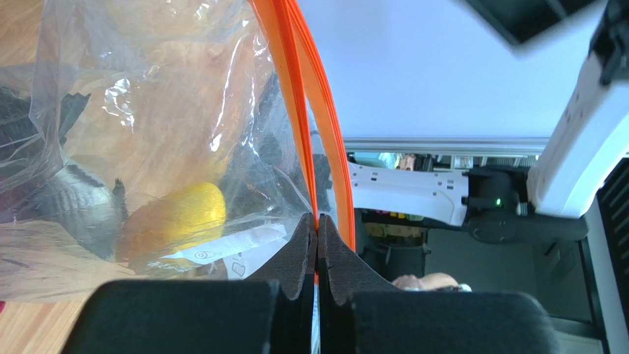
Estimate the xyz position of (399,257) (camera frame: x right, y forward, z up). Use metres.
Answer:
(0.796, 3.139, -0.760)

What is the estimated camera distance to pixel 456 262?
155.27 inches

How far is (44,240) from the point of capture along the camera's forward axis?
0.181m

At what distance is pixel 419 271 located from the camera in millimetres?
3142

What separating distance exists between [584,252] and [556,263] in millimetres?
375

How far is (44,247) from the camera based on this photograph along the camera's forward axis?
181 millimetres

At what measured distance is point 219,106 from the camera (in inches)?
7.40

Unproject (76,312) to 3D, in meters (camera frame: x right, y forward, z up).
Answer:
(-0.227, 0.295, -0.124)

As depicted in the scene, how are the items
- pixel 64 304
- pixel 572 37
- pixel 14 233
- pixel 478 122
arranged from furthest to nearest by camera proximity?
1. pixel 478 122
2. pixel 572 37
3. pixel 64 304
4. pixel 14 233

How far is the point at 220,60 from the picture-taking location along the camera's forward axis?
0.189 meters

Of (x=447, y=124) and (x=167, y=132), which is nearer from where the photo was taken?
(x=167, y=132)

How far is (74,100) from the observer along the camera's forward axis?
0.185 meters

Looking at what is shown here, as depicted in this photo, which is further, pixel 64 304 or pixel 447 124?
pixel 447 124

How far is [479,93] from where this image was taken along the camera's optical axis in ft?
2.216

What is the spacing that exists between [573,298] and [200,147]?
435.3 cm

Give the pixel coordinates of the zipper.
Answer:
(325,133)

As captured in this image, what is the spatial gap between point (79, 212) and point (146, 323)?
20.1 cm

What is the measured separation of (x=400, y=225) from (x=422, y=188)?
3.893 meters
